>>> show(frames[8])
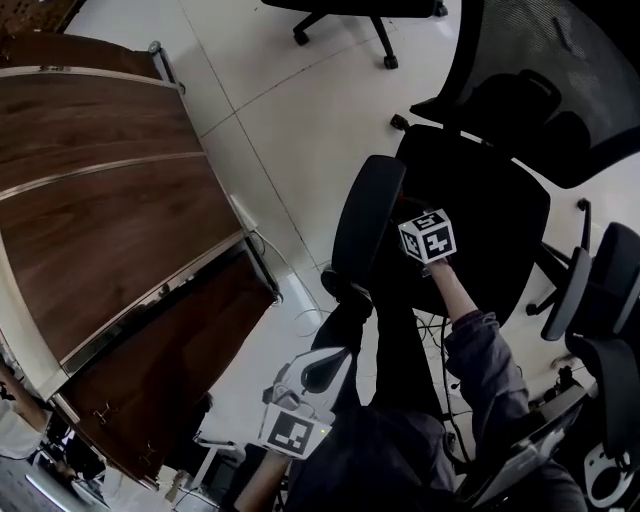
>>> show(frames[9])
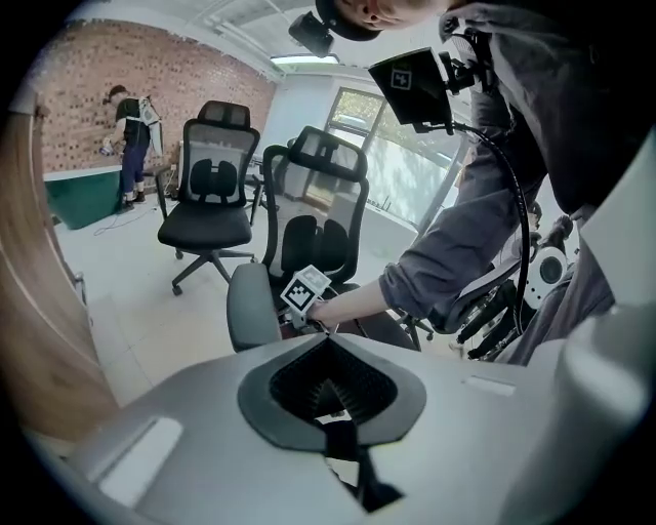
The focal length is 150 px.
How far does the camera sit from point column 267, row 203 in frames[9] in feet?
1.8

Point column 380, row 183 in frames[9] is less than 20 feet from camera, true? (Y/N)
Y

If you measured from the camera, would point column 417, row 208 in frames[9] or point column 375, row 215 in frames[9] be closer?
point column 375, row 215 in frames[9]

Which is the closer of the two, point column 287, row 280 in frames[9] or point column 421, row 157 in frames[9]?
point column 287, row 280 in frames[9]

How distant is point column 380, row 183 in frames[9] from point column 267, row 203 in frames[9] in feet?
9.4

